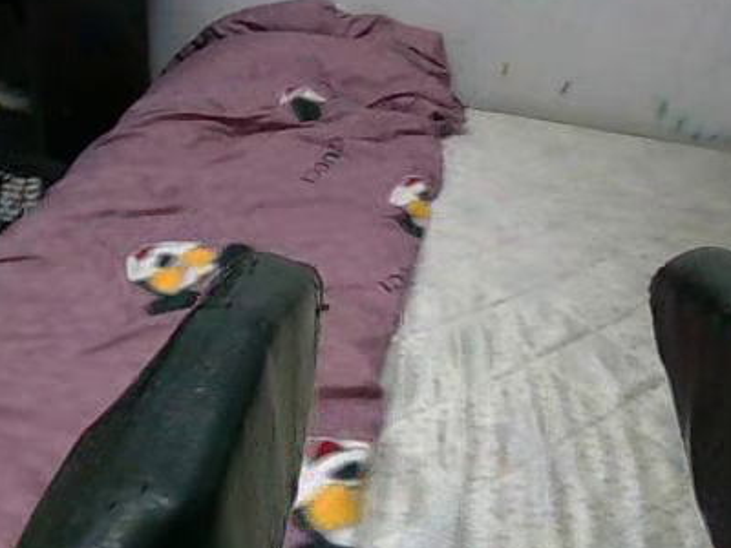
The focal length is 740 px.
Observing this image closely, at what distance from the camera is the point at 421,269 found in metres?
0.85

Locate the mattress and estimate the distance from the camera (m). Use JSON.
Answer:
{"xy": [576, 349], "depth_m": 0.754}

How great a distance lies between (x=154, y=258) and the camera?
80.5 centimetres

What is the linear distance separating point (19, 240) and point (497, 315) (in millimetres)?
514

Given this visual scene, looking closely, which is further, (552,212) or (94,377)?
(552,212)

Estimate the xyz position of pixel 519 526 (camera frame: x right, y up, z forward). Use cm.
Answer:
(11.7, -19.1, 56.5)

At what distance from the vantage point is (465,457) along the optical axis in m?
0.62

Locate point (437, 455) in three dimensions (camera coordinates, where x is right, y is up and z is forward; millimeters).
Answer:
(60, -150, 620)

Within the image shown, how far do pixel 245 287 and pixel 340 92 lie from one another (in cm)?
110.0

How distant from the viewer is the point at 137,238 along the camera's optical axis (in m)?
0.83

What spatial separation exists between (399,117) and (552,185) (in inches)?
9.99

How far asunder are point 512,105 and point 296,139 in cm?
48.8

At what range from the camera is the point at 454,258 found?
88.5 cm

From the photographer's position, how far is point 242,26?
4.142 feet

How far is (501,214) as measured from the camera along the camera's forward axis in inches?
38.88

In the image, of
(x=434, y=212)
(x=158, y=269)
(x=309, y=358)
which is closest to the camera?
(x=309, y=358)

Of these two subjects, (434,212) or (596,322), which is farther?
(434,212)

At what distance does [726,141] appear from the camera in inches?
51.32
